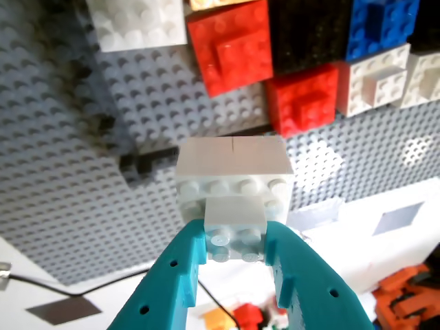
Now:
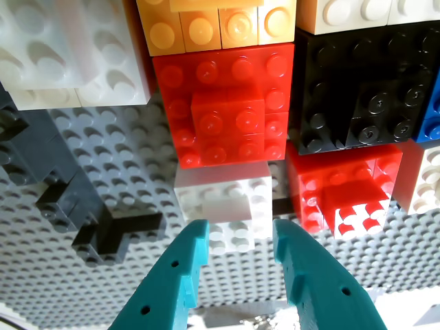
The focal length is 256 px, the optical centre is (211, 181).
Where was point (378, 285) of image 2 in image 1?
[338, 195]
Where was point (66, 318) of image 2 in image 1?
[94, 264]
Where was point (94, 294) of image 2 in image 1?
[120, 234]
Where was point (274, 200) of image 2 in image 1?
[259, 126]
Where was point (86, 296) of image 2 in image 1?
[113, 237]
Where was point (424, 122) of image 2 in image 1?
[348, 46]
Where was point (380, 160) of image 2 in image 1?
[325, 75]
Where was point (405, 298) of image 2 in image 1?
[361, 207]
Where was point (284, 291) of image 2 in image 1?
hidden
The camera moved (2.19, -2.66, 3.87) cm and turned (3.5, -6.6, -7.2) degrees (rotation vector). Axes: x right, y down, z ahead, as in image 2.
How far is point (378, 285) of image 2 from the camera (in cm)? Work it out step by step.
Match in image 1: (338, 195)
Lens distortion: small
Without the rotation = (338, 195) rotated by (-3.5, 6.6, 7.2) degrees = (374, 231)
Shift in y = 231 - 285 = -54 px
Pixels from centre = 231 - 181 = 50 px
Depth = (focal length · move down - pixels from centre · move ahead) / shift = (256 · (-2.66) - 50 · 3.87) / (-54) = (-680.96 - 193.5) / (-54) = -874.46 / (-54) = 16.2 cm
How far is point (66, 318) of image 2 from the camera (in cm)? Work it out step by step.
Match in image 1: (94, 264)
Lens distortion: small
Without the rotation = (94, 264) rotated by (-3.5, 6.6, 7.2) degrees = (116, 264)
Shift in y = 264 - 318 = -54 px
Pixels from centre = 264 - 181 = 83 px
Depth = (focal length · move down - pixels from centre · move ahead) / shift = (256 · (-2.66) - 83 · 3.87) / (-54) = (-680.96 - 321.21) / (-54) = -1002.17 / (-54) = 18.6 cm
